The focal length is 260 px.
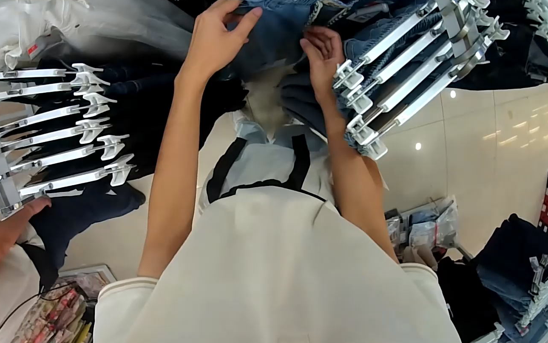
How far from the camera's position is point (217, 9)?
294 millimetres

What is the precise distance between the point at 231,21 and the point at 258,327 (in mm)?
400

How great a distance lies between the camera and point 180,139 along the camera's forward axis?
334 mm

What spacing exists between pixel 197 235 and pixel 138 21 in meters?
0.391

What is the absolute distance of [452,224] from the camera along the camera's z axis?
1460 millimetres

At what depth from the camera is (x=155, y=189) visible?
0.338 m

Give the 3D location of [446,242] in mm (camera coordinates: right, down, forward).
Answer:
(1305, 516, 1575)

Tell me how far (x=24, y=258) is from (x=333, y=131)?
0.988 meters

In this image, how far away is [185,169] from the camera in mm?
345

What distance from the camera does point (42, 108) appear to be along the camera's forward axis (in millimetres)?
322

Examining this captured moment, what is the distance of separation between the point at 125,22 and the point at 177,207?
309 millimetres

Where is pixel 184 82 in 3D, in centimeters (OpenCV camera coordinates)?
(-11.8, -12.0, 32.0)

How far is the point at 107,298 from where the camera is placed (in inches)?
9.58

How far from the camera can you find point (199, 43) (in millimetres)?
303

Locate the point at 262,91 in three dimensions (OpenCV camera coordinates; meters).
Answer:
(-0.052, -0.412, 1.307)

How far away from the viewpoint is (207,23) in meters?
0.296

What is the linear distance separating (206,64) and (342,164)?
26.5 centimetres
